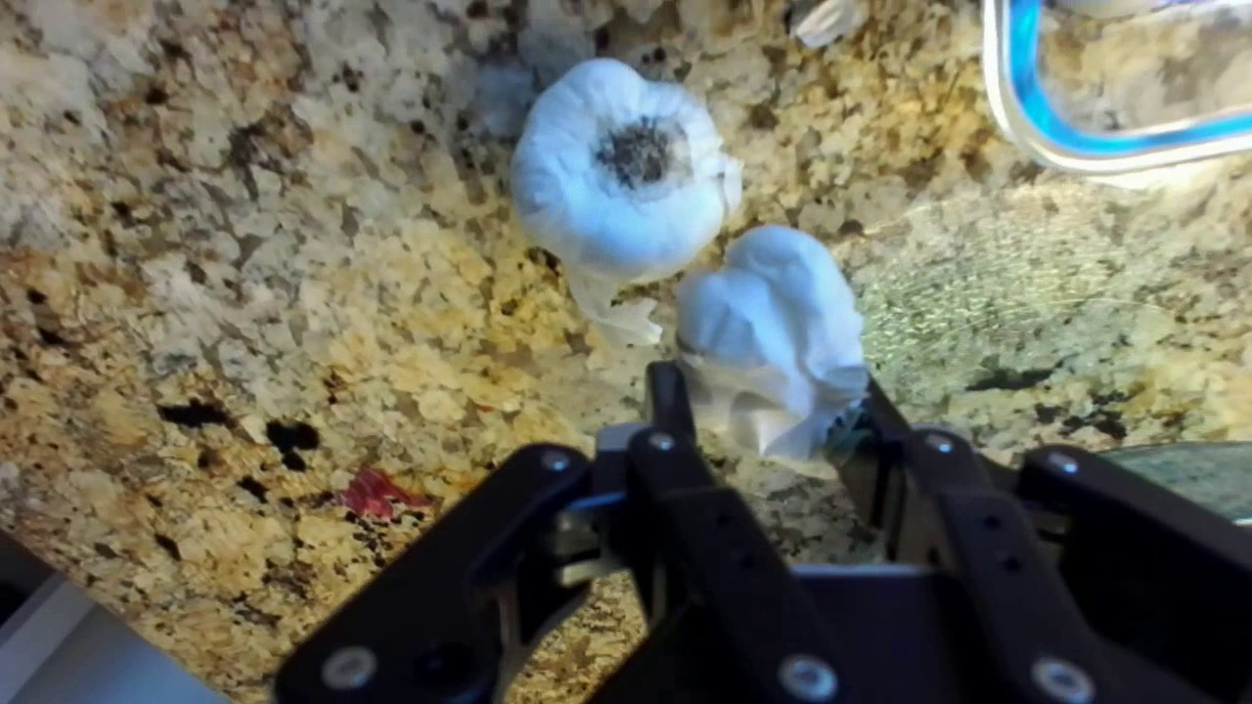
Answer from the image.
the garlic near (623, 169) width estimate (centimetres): 6
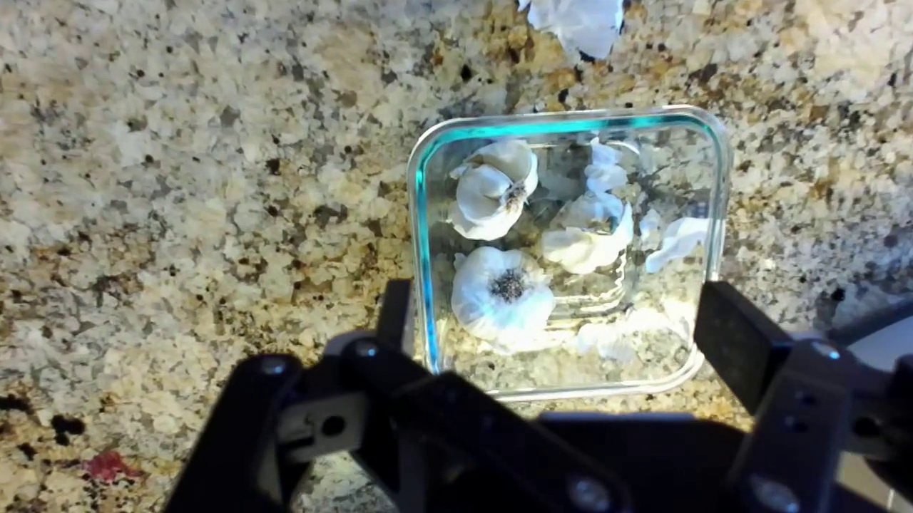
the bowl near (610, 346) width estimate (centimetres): 20
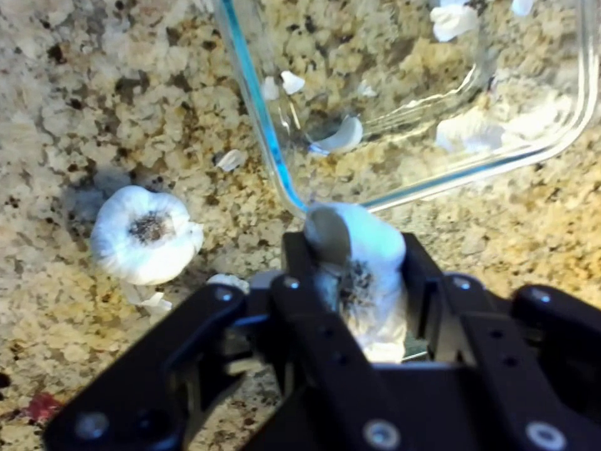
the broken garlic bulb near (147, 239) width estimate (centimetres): 6
